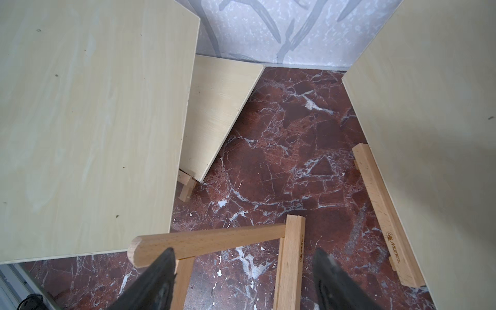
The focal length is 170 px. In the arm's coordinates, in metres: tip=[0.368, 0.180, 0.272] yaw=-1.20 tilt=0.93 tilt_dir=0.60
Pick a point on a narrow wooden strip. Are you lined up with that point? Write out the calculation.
Narrow wooden strip: at (396, 241)
Spot straight below the gripper: (280, 247)
Error right in the image ≈ 0.159 m
Error up in the image ≈ 0.010 m
Image right, in the arm's axes = (cos(yaw), sin(yaw)) = (cos(-1.20), sin(-1.20)) = (0.362, -0.932)
Image up, in the arm's axes = (-sin(yaw), cos(yaw)) = (0.932, 0.362)
Move = error right · image right + error up · image up = 0.159 · (0.362, -0.932) + 0.010 · (0.932, 0.362) = (0.067, -0.145) m
Target = tip + move = (0.368, 0.180) + (0.067, -0.145) = (0.435, 0.035) m
Length of the move = √(0.067² + (-0.145)²) = 0.160 m
Lined up (within 0.02 m)? 0.160 ≥ 0.02, so no
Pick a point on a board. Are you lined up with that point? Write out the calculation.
Board: at (97, 61)
Spot straight below the gripper: (280, 247)
Error right in the image ≈ -0.226 m
Error up in the image ≈ 0.226 m
Image right, in the arm's axes = (cos(yaw), sin(yaw)) = (cos(-1.20), sin(-1.20)) = (0.362, -0.932)
Image up, in the arm's axes = (-sin(yaw), cos(yaw)) = (0.932, 0.362)
Move = error right · image right + error up · image up = -0.226 · (0.362, -0.932) + 0.226 · (0.932, 0.362) = (0.129, 0.292) m
Target = tip + move = (0.368, 0.180) + (0.129, 0.292) = (0.497, 0.472) m
Length of the move = √(0.129² + 0.292²) = 0.319 m
Lined up (within 0.02 m)? 0.319 ≥ 0.02, so no
